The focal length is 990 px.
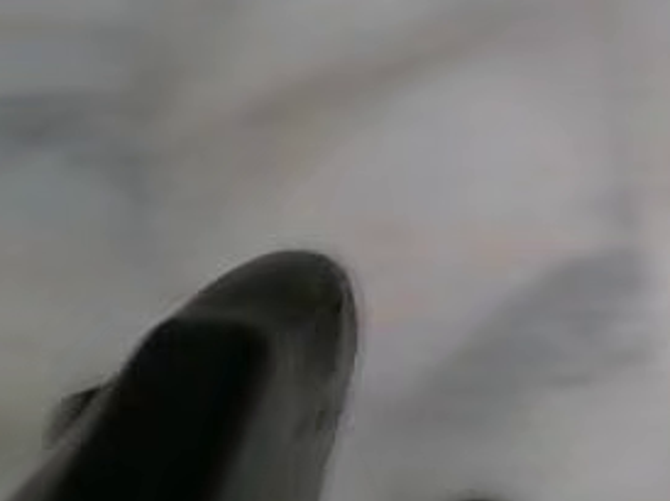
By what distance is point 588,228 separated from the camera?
598 millimetres

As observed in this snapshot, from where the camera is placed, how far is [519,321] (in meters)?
0.61

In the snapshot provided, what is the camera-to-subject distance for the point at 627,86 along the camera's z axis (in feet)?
1.93

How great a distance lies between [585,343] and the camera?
0.60 meters

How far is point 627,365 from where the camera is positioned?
593mm

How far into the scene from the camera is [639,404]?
59.0cm

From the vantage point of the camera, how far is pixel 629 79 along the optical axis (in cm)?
58.6

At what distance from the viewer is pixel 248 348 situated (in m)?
0.07
